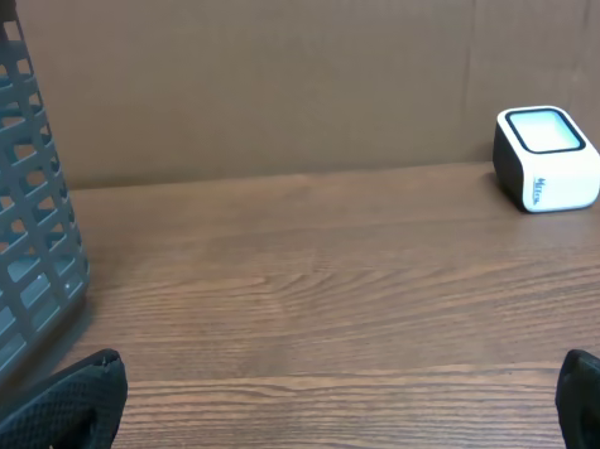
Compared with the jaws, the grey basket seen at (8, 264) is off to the left.
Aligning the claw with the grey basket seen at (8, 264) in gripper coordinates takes 21 cm to the left and 7 cm down.
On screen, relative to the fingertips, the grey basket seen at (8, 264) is higher.
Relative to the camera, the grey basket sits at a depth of 27 cm.
